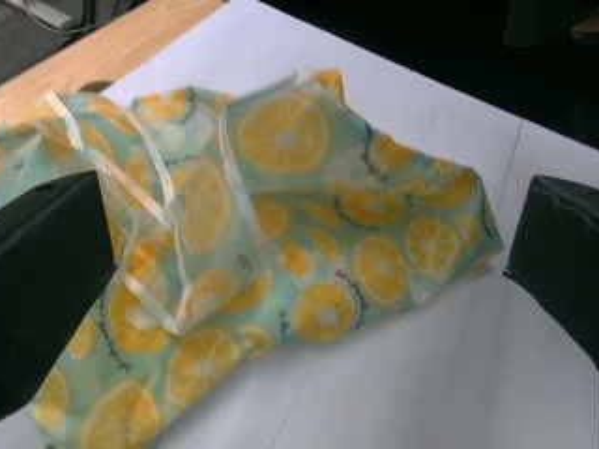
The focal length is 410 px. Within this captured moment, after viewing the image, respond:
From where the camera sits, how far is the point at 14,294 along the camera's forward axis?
5.8 centimetres

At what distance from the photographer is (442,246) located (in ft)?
1.068

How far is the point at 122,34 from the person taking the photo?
482 mm

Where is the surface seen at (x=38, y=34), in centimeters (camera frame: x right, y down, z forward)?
(-92.4, -67.2, 138.8)

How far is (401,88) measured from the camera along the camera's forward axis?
0.483 m

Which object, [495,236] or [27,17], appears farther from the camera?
[27,17]

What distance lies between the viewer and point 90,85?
0.423m

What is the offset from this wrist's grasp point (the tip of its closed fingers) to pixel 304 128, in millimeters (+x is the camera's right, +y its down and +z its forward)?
(2, -47, 110)

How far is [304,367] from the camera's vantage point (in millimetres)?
279

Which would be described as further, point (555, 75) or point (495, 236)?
point (555, 75)

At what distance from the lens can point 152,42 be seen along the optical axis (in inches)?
19.06

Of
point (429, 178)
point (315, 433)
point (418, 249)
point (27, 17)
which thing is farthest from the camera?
point (27, 17)

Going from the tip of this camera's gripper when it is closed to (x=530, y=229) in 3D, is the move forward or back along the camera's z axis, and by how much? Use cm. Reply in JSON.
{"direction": "back", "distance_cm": 2.9}

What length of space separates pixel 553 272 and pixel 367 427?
22.7cm

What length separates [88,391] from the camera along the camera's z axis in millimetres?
204

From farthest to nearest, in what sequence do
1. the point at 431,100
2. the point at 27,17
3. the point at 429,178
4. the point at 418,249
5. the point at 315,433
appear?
the point at 27,17, the point at 431,100, the point at 418,249, the point at 429,178, the point at 315,433

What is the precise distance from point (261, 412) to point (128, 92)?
1.064ft

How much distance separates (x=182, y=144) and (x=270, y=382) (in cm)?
18.4

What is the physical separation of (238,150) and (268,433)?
17.5cm

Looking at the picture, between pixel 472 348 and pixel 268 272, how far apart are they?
171 millimetres

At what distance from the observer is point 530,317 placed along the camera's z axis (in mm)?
337

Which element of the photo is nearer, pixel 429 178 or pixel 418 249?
pixel 429 178

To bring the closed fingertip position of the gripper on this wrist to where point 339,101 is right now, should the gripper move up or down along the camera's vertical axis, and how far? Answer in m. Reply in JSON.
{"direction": "up", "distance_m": 0.060}

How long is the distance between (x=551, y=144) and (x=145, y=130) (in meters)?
0.432

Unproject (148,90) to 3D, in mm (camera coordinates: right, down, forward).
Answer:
(-153, -136, 405)

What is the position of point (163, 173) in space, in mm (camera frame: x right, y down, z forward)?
(-96, -36, 283)

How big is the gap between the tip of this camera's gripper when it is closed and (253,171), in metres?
0.125
